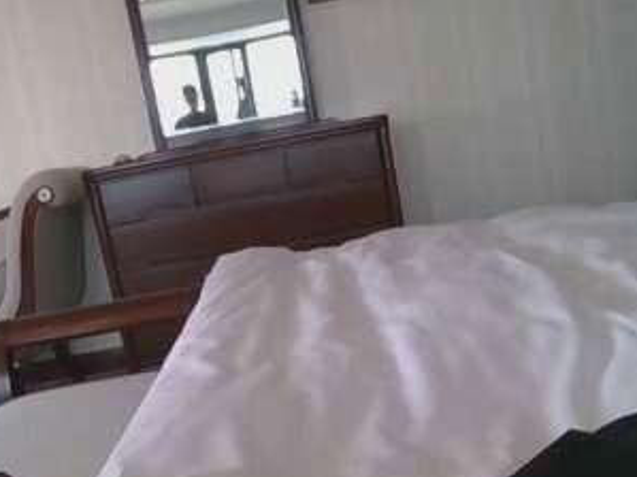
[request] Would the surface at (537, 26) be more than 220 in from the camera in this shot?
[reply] no
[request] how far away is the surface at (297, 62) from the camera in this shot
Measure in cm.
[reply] 346.8 cm
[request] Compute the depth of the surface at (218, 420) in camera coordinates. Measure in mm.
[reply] 650 mm
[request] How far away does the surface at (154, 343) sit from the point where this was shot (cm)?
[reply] 306.6 cm
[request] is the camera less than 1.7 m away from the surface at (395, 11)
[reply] no
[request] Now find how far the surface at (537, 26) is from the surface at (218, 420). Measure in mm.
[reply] 3219 mm
